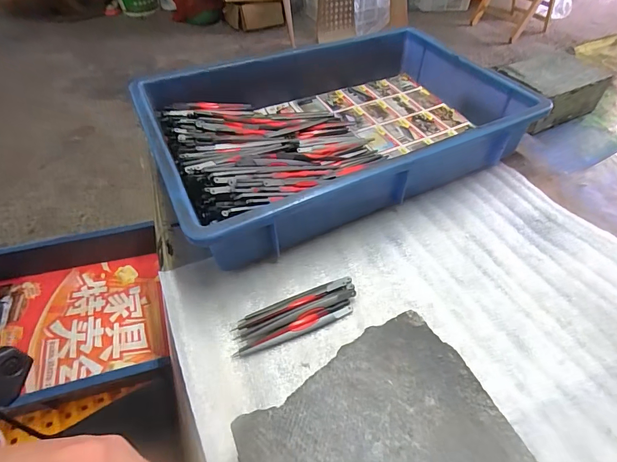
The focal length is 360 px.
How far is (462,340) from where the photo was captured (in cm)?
30.6

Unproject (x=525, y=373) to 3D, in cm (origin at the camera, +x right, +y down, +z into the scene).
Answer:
(17.9, 11.7, 28.5)

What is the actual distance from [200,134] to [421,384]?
34.2cm

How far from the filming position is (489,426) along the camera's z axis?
212 millimetres

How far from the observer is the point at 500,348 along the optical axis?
0.299 meters

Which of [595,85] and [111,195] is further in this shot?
[111,195]

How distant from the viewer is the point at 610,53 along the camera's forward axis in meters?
0.712

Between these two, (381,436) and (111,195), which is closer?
(381,436)

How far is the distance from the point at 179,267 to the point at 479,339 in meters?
0.288

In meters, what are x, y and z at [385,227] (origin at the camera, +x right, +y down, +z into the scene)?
(0.086, -0.003, 0.395)

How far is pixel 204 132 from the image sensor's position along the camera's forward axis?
0.422 metres

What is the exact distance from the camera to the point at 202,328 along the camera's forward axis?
0.323 m

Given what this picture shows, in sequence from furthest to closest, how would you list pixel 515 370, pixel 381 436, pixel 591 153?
pixel 591 153 > pixel 515 370 > pixel 381 436

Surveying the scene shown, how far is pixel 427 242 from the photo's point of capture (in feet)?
1.246

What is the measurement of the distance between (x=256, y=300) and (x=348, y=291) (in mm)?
87

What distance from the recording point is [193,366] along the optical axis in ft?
0.987

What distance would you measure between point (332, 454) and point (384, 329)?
0.281 feet

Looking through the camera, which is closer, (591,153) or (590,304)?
(590,304)

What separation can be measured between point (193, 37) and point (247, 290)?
258.9 centimetres

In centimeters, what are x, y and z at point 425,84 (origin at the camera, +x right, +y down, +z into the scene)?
(19.4, -24.3, 58.8)

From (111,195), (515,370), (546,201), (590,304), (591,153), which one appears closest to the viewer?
(515,370)

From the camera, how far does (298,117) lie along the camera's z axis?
1.649 feet

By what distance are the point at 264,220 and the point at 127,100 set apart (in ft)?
5.979
